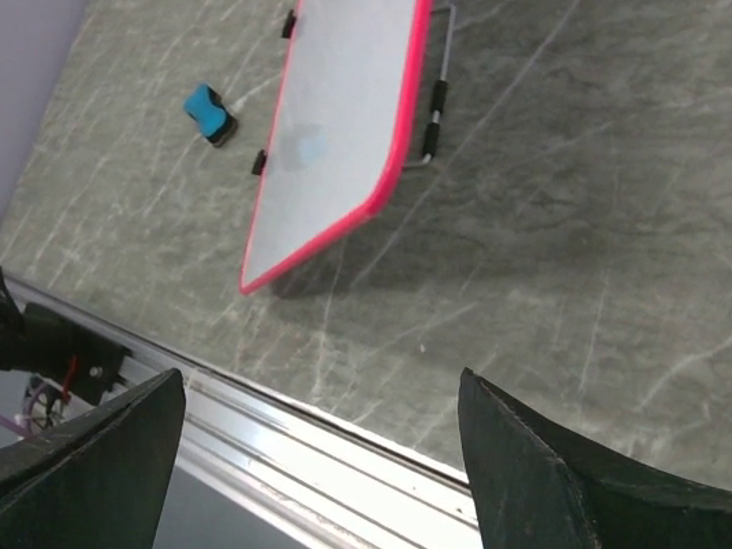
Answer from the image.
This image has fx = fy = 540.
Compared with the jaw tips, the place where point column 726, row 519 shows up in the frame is lower.
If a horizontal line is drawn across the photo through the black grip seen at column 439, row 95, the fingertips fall below it.
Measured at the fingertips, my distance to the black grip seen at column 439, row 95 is 36.9 centimeters.
